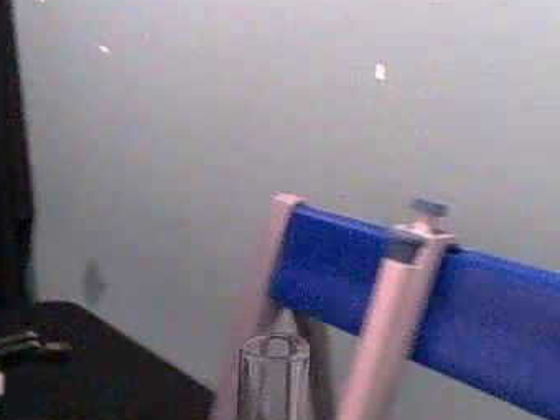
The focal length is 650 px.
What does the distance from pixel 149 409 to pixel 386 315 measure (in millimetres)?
413

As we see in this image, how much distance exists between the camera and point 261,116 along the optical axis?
24.53 inches

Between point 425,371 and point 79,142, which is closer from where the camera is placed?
point 425,371

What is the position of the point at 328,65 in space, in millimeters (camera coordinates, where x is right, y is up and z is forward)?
(40, 121, 555)

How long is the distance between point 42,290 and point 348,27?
74.8cm

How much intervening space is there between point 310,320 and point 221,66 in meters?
0.291

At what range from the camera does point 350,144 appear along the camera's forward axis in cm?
55.0

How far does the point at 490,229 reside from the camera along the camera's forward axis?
0.467 meters

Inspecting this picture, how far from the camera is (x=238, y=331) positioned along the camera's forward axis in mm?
461

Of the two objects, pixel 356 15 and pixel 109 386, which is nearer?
pixel 356 15

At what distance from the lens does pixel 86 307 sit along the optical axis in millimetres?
948

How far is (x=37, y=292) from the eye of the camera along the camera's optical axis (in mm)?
1078

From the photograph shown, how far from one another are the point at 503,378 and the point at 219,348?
1.410 feet

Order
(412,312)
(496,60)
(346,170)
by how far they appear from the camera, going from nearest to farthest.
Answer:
(412,312), (496,60), (346,170)

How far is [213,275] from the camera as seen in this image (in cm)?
70.9

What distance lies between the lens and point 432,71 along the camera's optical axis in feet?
1.592

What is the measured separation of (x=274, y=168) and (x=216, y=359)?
9.43 inches

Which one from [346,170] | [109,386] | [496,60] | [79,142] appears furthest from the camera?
[79,142]

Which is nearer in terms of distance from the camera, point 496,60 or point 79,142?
point 496,60

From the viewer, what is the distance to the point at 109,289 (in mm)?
888

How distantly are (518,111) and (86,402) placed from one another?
514mm

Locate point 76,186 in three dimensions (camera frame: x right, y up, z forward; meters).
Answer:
(-0.293, 0.033, 0.919)

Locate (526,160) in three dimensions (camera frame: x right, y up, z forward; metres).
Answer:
(0.163, 0.032, 0.442)
